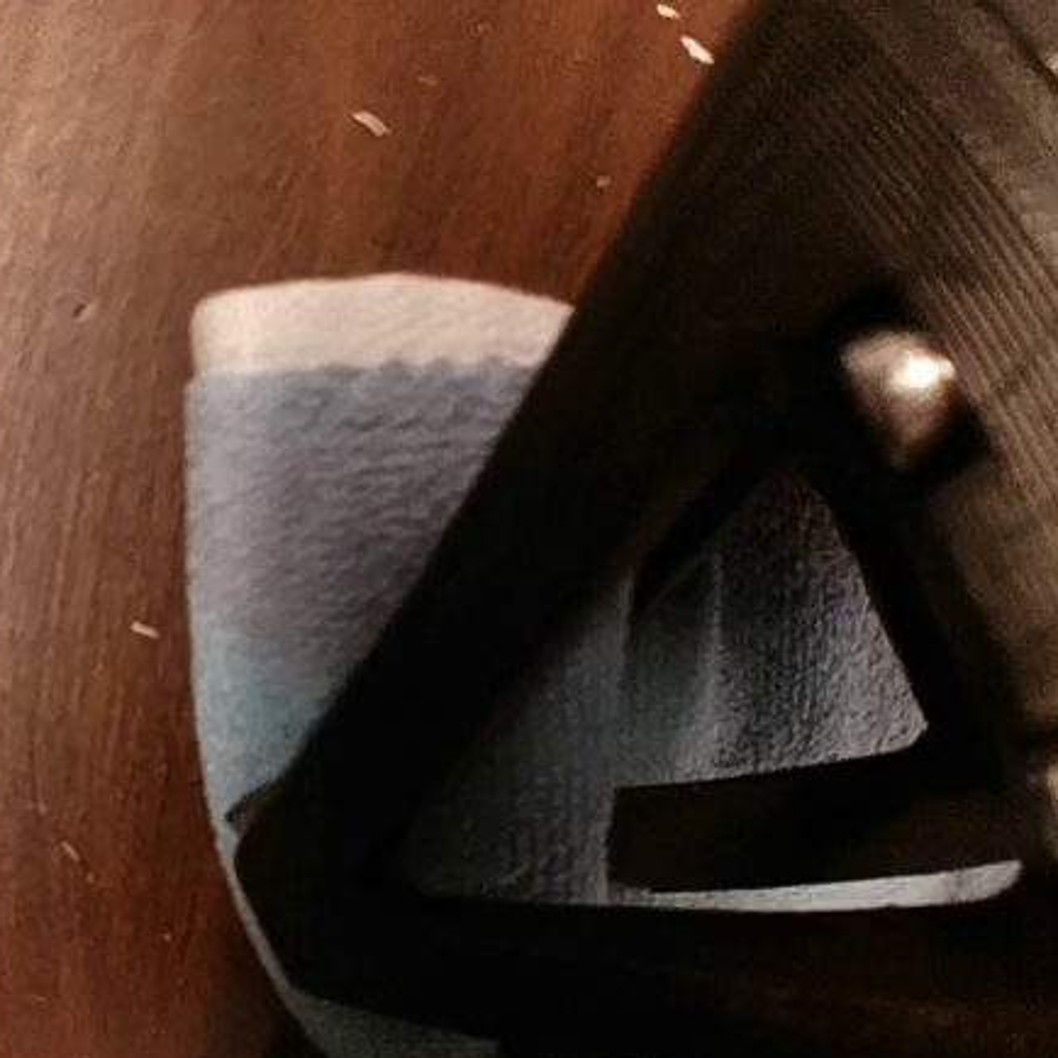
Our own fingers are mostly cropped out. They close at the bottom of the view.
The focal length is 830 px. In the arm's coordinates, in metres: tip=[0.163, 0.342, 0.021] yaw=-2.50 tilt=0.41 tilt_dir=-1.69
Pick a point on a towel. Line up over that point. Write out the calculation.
Towel: at (349, 403)
Going straight down, the gripper lands at: (427, 1022)
Offset right in the image ≈ -0.010 m
Offset up in the image ≈ 0.072 m
Image right, in the arm's axes = (cos(yaw), sin(yaw)) = (cos(-2.50), sin(-2.50)) = (-0.801, -0.598)
Image up, in the arm's axes = (-sin(yaw), cos(yaw)) = (0.598, -0.801)
Move = offset right * image right + offset up * image up = -0.010 * (-0.801, -0.598) + 0.072 * (0.598, -0.801) = (0.051, -0.052) m
Goal = tip + move = (0.163, 0.342) + (0.051, -0.052) = (0.214, 0.290) m
Length of the move = sqrt(0.051^2 + (-0.052)^2) = 0.073 m
Lined up before moving (within 0.02 m)? 0.073 >= 0.02, so no
